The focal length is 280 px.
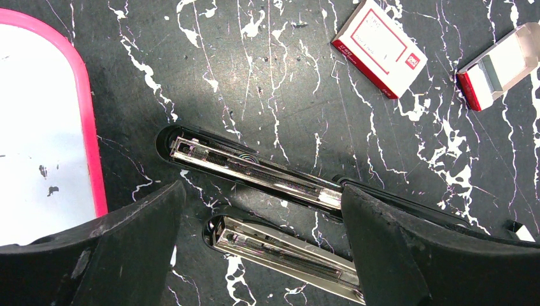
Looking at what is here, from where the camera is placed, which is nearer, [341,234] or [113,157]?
[113,157]

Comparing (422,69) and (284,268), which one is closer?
(284,268)

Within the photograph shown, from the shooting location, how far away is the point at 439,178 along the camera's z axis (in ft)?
0.813

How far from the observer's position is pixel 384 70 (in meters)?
0.207

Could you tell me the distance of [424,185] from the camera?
0.806 ft

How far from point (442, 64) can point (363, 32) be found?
0.085 meters

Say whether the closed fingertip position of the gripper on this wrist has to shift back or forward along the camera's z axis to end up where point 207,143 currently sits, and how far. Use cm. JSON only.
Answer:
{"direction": "forward", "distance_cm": 2.8}

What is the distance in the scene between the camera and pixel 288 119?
0.684 feet

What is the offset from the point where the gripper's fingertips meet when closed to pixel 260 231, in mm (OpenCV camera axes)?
(-1, 36, 44)

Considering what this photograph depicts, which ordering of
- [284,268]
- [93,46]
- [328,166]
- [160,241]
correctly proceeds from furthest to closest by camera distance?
[328,166]
[284,268]
[93,46]
[160,241]

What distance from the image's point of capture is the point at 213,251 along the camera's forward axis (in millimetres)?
214

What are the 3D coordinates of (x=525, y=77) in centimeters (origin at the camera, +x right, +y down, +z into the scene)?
(23.9, -7.2, 25.0)

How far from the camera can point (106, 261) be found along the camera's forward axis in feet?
0.256

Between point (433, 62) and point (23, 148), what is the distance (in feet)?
0.915

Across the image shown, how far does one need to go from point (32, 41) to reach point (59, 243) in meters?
0.096

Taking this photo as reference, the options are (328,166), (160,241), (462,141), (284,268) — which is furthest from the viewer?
(462,141)

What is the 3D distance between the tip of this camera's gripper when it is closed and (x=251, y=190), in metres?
0.064

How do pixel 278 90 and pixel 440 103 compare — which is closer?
pixel 278 90

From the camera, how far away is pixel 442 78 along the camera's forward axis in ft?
0.760

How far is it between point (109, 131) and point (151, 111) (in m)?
0.031

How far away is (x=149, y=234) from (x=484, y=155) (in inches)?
11.56

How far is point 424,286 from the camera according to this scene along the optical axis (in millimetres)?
71

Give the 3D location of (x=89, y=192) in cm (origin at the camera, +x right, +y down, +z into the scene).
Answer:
(-8.9, 1.8, 13.8)

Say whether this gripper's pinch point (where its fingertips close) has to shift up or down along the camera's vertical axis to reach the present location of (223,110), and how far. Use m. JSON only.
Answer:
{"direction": "up", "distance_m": 0.050}

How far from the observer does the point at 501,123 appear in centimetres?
25.3

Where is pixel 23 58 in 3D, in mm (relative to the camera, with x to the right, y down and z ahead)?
(-101, -41, 114)

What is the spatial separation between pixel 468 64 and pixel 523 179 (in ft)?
0.454
